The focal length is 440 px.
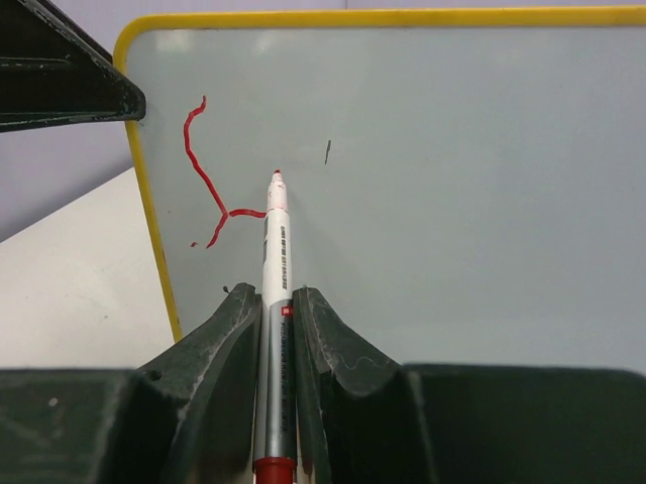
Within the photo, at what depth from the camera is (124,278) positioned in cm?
46.5

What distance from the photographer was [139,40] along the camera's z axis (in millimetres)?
192

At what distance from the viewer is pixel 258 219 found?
22.6cm

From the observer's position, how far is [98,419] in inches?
1.13

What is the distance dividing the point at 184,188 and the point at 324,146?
0.081 m

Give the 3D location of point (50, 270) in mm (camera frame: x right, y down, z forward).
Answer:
(-313, 33, 477)

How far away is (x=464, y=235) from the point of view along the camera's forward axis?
204 millimetres

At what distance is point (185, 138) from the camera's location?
21.3cm

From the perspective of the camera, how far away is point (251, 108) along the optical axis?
198mm

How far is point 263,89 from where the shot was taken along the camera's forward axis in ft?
0.632

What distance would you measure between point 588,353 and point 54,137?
1.922ft

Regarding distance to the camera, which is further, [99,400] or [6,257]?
[6,257]

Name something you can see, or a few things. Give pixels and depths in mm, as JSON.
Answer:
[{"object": "single branching red stroke", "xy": [204, 176], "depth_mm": 222}, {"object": "white marker", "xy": [276, 242], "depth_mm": 173}, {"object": "board", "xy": [487, 202], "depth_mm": 194}]

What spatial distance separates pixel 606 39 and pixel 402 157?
8.0 cm

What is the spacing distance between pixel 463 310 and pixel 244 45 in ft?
0.529

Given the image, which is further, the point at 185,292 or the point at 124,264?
the point at 124,264

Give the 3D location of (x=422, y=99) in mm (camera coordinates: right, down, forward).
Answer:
(40, -58, 180)

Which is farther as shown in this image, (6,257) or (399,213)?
(6,257)
